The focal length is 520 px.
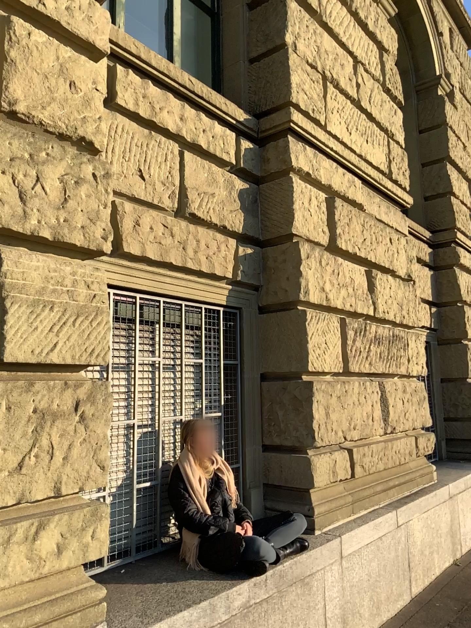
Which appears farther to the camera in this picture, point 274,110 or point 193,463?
point 274,110

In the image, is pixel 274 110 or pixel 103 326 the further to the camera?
pixel 274 110

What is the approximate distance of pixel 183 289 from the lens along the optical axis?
3357mm

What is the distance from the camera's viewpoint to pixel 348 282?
4195 millimetres

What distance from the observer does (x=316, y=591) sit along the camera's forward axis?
297cm

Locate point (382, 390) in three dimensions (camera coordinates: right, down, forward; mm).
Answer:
(1263, 706, 4441)

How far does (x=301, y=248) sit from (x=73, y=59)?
1.97m

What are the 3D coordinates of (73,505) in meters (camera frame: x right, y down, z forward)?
(-0.62, 0.77, 2.02)

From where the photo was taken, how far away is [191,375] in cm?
354

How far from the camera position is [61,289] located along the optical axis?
6.97 ft

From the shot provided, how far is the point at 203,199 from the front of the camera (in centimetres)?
351

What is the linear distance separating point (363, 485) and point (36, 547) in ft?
8.92

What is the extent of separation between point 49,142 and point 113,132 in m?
0.68

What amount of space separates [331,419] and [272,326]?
0.79 metres

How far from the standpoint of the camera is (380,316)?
4.56 metres

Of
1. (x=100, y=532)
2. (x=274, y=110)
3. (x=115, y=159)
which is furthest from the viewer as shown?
(x=274, y=110)

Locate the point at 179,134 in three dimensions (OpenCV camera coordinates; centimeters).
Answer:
(-36, -110, 334)

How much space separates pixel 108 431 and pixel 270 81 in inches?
121

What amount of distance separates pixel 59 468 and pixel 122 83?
2.10 meters

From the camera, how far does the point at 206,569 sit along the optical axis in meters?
2.75

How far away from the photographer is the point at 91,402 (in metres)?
2.15

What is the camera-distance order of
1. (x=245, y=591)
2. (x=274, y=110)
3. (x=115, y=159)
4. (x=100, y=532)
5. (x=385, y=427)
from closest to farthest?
(x=100, y=532) < (x=245, y=591) < (x=115, y=159) < (x=274, y=110) < (x=385, y=427)

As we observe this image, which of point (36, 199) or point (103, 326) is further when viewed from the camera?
point (103, 326)
